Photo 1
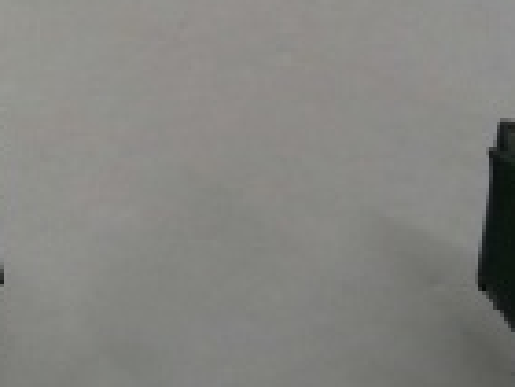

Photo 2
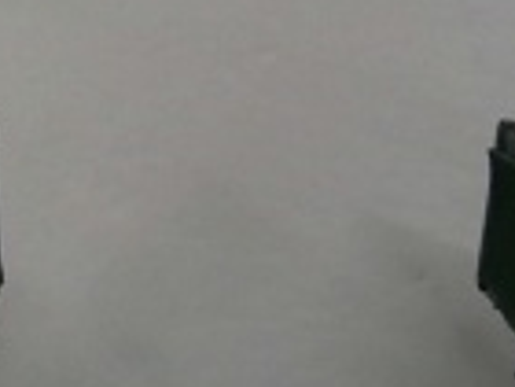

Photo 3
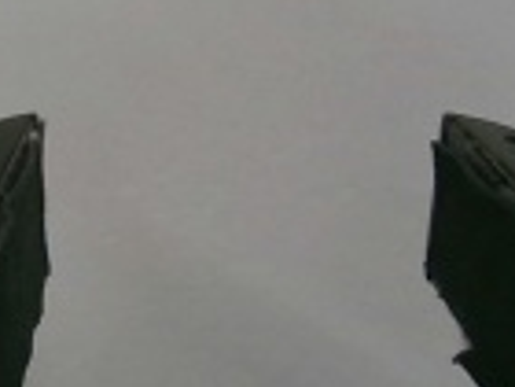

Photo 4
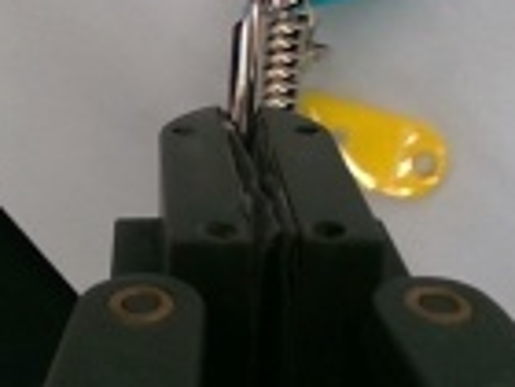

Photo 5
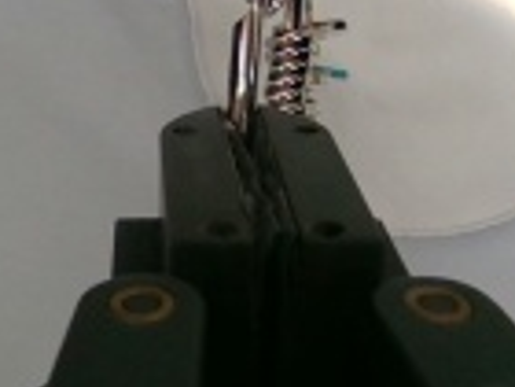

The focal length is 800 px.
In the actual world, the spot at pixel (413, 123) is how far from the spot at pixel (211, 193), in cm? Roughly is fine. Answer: 23 centimeters.
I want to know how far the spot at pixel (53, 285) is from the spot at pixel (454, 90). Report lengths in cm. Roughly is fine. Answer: 19 centimeters.
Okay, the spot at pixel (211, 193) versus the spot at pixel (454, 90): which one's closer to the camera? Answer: The spot at pixel (211, 193).
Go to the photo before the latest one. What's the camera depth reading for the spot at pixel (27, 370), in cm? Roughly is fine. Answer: 37 centimeters.
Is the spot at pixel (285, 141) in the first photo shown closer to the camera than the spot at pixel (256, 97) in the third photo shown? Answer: Yes.
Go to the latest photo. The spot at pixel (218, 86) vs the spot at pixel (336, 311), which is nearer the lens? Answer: The spot at pixel (336, 311).
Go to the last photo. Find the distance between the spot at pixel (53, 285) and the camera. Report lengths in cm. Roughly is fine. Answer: 35 centimeters.
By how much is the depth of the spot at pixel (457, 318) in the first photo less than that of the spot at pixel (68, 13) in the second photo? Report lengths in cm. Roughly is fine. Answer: 2 centimeters.
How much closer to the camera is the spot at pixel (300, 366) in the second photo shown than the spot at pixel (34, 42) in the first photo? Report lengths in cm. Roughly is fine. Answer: 2 centimeters.
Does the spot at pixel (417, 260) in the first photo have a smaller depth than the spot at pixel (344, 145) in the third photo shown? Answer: Yes.
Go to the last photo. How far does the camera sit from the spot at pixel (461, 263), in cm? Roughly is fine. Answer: 33 centimeters.
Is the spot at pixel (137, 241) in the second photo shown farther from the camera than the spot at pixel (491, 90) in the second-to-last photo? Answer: No.
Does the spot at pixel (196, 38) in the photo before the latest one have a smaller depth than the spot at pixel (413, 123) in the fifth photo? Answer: Yes.
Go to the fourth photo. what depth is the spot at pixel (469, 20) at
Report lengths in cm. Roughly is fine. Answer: 22 centimeters.
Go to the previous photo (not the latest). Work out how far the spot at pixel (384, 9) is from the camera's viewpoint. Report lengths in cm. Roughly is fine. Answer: 22 centimeters.
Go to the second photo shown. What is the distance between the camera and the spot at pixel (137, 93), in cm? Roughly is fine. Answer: 14 centimeters.
